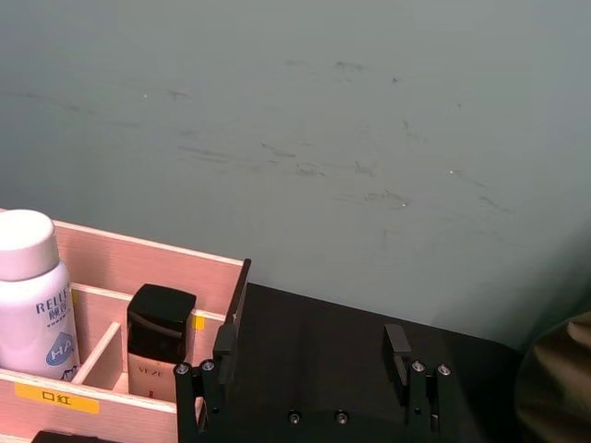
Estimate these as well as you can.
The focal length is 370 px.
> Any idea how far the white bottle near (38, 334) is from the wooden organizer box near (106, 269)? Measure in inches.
about 3.9 inches
